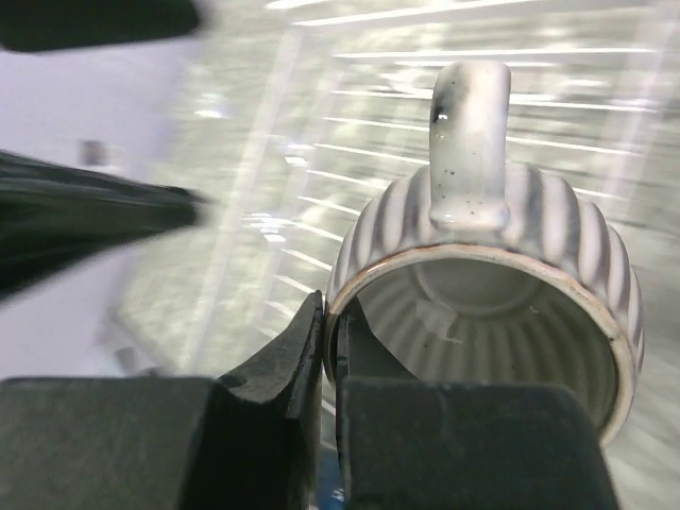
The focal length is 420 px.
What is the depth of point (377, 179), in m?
0.404
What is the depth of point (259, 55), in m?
0.573
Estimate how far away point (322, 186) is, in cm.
45.0
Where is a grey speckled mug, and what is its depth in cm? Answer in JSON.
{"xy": [487, 275], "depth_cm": 16.2}
